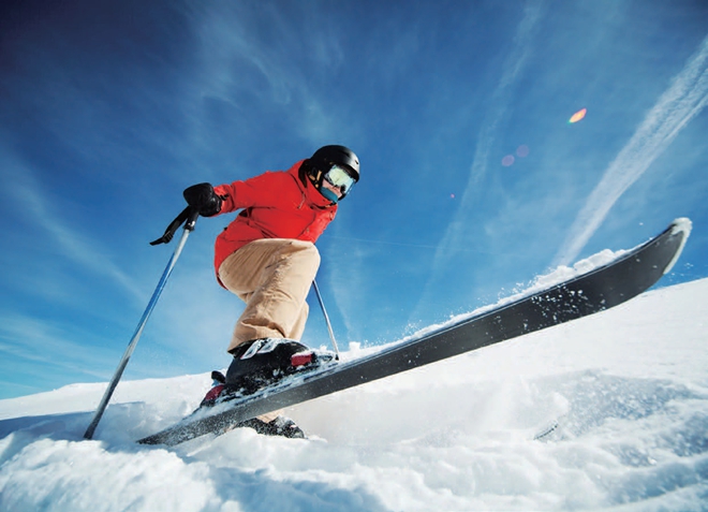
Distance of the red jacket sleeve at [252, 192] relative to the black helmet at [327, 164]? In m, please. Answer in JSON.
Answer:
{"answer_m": 0.375}
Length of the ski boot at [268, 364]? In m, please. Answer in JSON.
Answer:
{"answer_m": 0.300}
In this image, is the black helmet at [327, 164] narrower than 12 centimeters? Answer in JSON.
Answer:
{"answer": false}
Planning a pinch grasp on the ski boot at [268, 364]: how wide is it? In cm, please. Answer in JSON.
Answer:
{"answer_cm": 12.4}
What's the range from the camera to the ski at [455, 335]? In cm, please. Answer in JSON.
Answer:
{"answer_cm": 76.3}
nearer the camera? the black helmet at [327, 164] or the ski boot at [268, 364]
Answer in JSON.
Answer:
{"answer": "ski boot"}
